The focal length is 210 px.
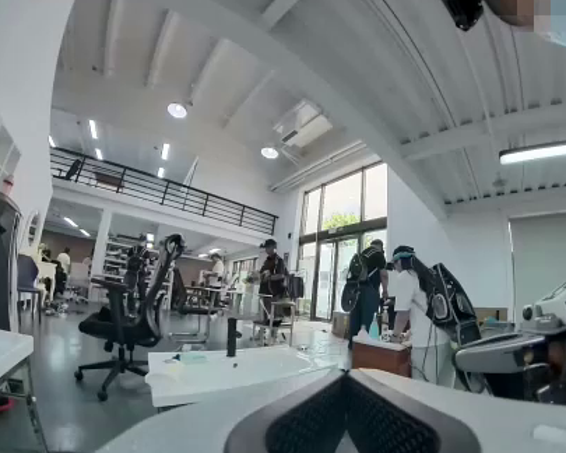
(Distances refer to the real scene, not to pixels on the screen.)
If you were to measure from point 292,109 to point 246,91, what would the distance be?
168.8 cm

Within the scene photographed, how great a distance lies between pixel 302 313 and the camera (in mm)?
6179

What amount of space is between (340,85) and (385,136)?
2.393 feet

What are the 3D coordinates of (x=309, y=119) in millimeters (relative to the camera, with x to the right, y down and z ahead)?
(596, -2871, 5520)

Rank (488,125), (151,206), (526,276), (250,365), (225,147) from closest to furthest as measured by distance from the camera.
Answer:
(250,365) < (488,125) < (526,276) < (151,206) < (225,147)

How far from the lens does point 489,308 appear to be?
2.131 m

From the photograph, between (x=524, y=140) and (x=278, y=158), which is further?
(x=278, y=158)

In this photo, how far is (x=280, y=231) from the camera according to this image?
8012 mm

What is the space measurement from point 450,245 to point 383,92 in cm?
295.2

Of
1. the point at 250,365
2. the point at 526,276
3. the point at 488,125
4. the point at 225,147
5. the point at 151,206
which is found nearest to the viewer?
the point at 250,365

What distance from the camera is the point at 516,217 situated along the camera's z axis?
2.181 m

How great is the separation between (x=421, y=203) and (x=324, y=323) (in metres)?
3.870

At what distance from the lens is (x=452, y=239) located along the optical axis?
9.984ft

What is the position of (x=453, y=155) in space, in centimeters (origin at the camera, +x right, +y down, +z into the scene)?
(207.5, -101.4, 211.6)

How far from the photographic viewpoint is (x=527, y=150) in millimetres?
1169

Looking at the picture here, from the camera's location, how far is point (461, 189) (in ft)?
8.792

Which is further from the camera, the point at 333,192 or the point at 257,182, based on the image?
the point at 257,182

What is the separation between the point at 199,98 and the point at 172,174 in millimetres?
3057

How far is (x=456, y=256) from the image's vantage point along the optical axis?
2.885m

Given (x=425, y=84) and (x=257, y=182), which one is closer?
(x=425, y=84)

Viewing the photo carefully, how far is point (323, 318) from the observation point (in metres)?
5.464

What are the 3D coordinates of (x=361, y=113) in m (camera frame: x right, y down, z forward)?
(0.651, -1.051, 1.771)

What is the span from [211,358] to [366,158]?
5.888 m
